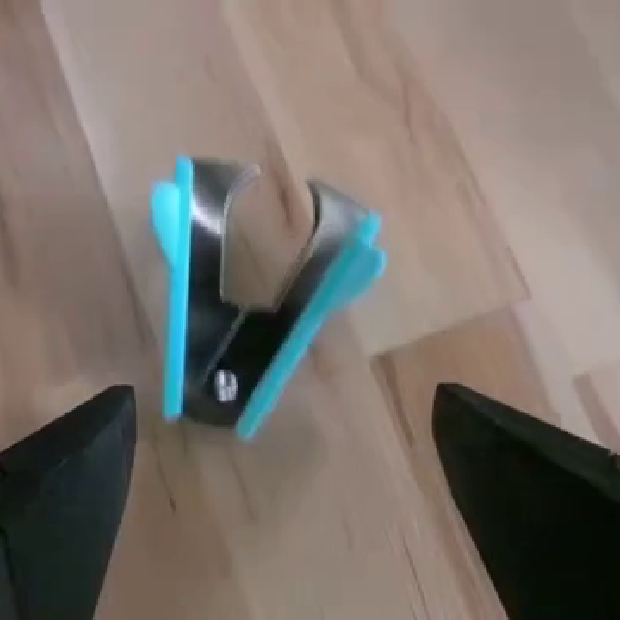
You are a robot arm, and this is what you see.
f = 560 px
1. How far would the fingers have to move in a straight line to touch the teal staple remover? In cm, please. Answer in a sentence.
Right now, the teal staple remover is 1.7 cm from the gripper tips.
